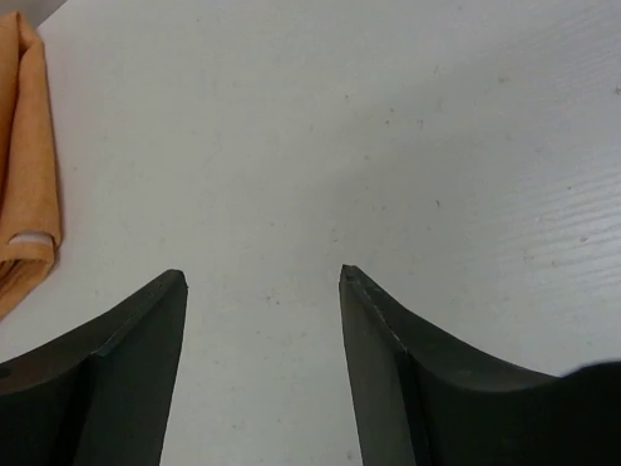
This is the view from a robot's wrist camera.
**Question:** Depth of point (x=100, y=312) from the viewer?
A: 357 mm
B: 207 mm
**Answer:** A

**Question:** Is the camera more than 660 mm away from point (x=284, y=39)?
A: Yes
B: No
**Answer:** B

**Question:** depth from camera for point (x=461, y=204)
A: 141 mm
B: 238 mm
**Answer:** B

**Question:** Along the viewing direction, how far away is point (x=191, y=313)?
A: 91 mm
B: 169 mm
C: 49 mm
D: 315 mm
**Answer:** D

**Question:** Guess how far point (x=348, y=127) is from the lens.
A: 279 mm
B: 440 mm
**Answer:** A

**Question:** is point (x=99, y=11) nearer to camera compared to point (x=169, y=432)
A: Yes
B: No
**Answer:** B

